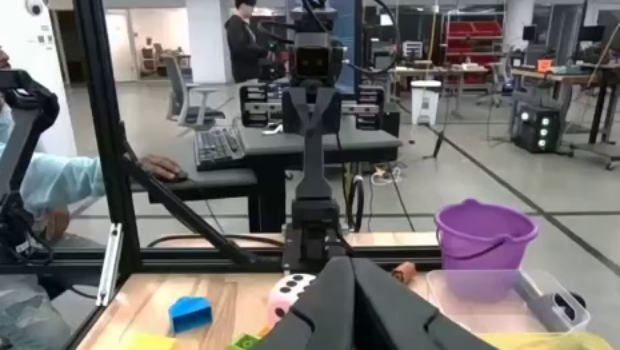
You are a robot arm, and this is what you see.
Give me the width of the blue block at (191,311), please. Use a full sentence. The blue block at (191,311) has a width of 0.062 m.
Which one is more in the foreground, the yellow tray at (538,347) or the blue block at (191,311)? Use a full sentence. Out of the yellow tray at (538,347) and the blue block at (191,311), closest to the camera is the yellow tray.
what is distance between the pink die at (294,279) and the blue block at (191,311)
Use a full sentence. The actual distance between the pink die at (294,279) and the blue block at (191,311) is close to 0.168 m.
